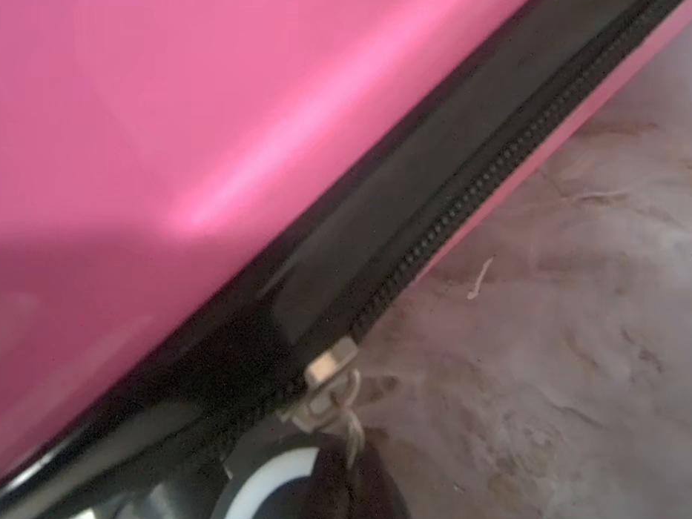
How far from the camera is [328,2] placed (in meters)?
0.060

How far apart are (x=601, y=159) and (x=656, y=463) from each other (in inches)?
4.03

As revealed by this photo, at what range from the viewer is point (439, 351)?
7.45 inches

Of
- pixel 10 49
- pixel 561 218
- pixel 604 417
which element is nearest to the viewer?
pixel 10 49

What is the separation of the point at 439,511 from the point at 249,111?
5.99 inches

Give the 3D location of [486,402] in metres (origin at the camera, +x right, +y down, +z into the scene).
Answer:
(0.049, 0.045, 0.182)

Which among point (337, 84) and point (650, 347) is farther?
point (650, 347)

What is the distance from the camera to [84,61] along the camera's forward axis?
53 millimetres

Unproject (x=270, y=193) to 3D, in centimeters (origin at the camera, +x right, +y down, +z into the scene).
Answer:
(-1.1, -0.9, 7.0)

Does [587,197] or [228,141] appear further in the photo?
[587,197]

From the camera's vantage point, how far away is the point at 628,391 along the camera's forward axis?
17.5 cm

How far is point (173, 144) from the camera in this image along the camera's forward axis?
61mm

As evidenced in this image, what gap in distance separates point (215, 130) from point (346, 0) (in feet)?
0.076

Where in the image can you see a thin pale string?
[350, 416]

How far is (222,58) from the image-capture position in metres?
0.058

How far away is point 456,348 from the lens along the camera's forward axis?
0.188m

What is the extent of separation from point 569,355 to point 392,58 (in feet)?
0.480

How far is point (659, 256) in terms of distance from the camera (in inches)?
7.26
